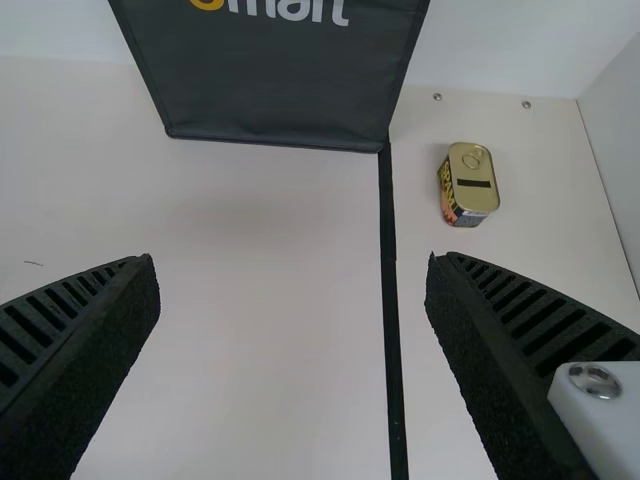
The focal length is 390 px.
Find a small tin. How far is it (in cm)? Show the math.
Location: (470, 197)
Edge pixels: (465, 143), (472, 226)
Span in pixels = sqrt((472 - 465)^2 + (226 - 143)^2) = 83 px
True span ≈ 10.6 cm
Distance from the camera = focal length * true span / span in pixels = 390 * 10.6 / 83 = 49.8 cm
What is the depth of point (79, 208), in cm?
47.2
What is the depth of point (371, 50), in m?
0.399
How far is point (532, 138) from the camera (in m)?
0.571
